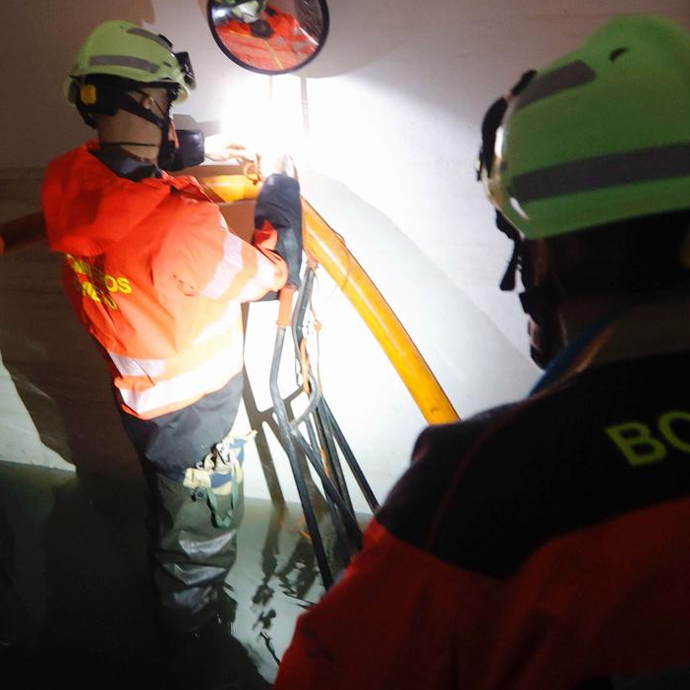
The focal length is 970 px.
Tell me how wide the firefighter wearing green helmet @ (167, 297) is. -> 1.6 ft.
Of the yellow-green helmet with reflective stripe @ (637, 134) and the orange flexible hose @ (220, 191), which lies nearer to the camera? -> The yellow-green helmet with reflective stripe.
